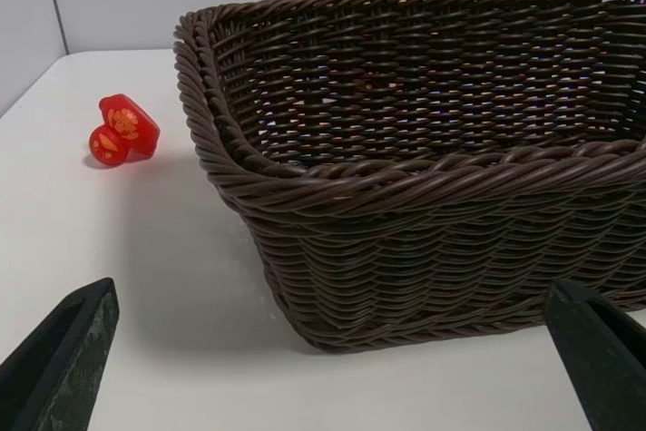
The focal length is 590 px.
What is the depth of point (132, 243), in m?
0.385
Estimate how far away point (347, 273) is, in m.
0.235
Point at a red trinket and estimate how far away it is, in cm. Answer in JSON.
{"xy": [122, 130], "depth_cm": 46.0}
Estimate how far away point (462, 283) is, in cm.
25.9
